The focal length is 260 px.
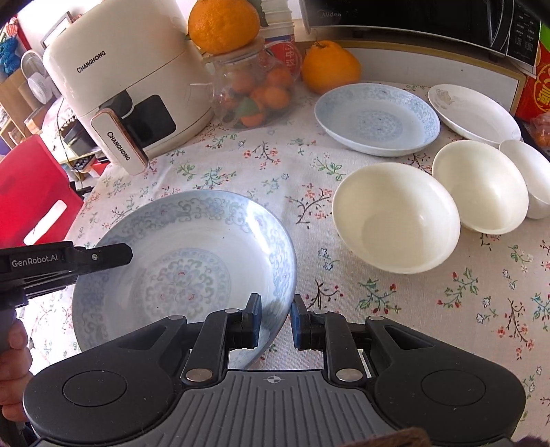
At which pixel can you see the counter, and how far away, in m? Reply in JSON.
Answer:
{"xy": [413, 309], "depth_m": 0.188}

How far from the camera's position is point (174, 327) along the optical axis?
3.18 inches

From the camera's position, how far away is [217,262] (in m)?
0.177

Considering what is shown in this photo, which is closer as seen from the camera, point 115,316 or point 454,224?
point 115,316

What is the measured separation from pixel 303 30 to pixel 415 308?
19.33 inches

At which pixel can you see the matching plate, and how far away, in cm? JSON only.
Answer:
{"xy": [376, 119], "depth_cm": 32.0}

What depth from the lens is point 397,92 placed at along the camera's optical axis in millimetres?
317

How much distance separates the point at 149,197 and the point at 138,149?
0.073 metres

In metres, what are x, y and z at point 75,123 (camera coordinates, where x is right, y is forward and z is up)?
(-0.725, 0.648, 0.417)

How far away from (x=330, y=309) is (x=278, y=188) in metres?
0.146

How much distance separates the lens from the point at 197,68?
32.4cm

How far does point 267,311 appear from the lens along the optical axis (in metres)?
0.141

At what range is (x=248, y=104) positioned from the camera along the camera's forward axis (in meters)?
0.325

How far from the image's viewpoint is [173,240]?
0.187 meters

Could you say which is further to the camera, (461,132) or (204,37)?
(461,132)

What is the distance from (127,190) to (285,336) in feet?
1.095

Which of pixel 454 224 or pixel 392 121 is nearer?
pixel 454 224

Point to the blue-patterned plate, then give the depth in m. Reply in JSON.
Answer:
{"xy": [186, 261], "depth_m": 0.181}

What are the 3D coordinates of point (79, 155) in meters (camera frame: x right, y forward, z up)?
(-0.812, 0.799, 0.343)

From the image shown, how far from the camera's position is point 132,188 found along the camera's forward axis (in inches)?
14.12
